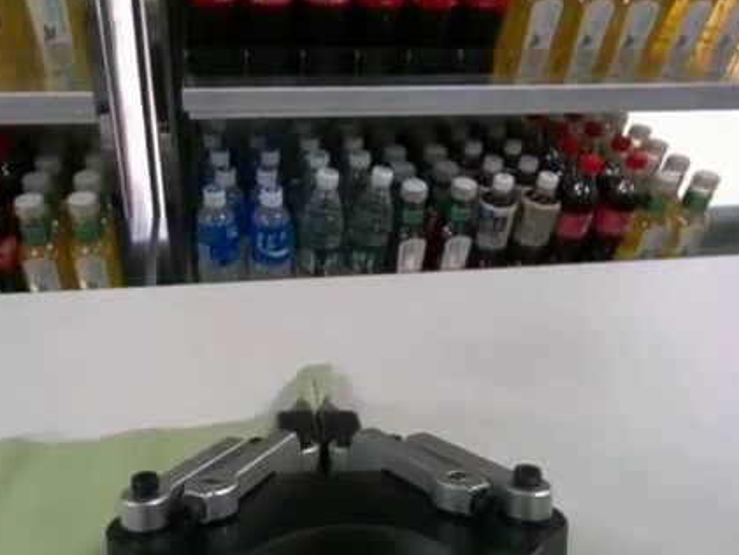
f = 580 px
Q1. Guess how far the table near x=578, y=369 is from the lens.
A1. 10.5 in.

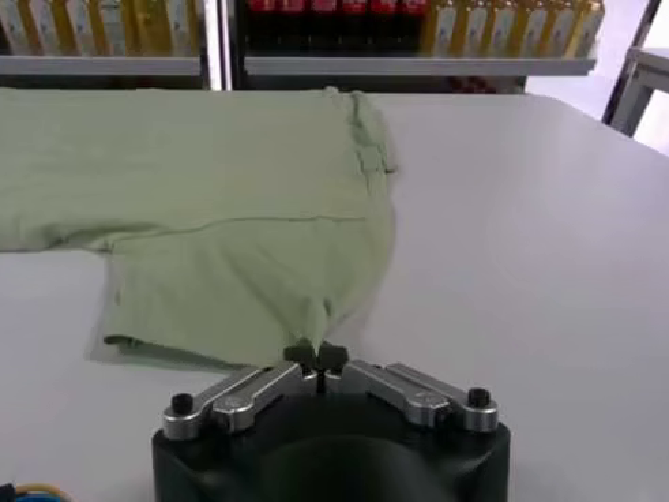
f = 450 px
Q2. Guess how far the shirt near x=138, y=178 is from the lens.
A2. 14.8 in.

